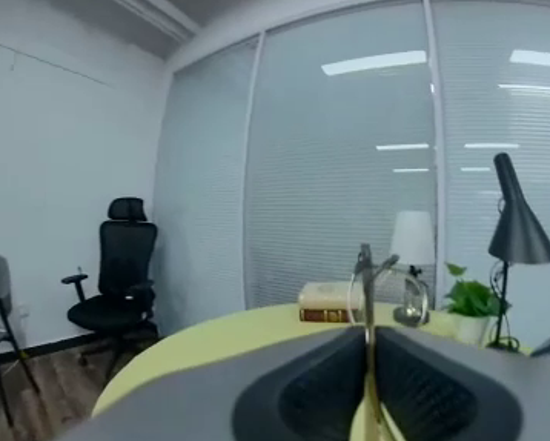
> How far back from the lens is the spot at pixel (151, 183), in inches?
Somewhere near 84.3 inches.
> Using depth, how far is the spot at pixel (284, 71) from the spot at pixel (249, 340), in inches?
Straight line: 56.4 inches.
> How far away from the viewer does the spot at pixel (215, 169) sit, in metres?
Its depth is about 1.637 metres.
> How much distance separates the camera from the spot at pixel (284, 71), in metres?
Around 1.322 metres.
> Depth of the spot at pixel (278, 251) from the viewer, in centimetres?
Roughly 131.0 centimetres.
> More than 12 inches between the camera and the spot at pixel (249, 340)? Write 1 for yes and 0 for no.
1
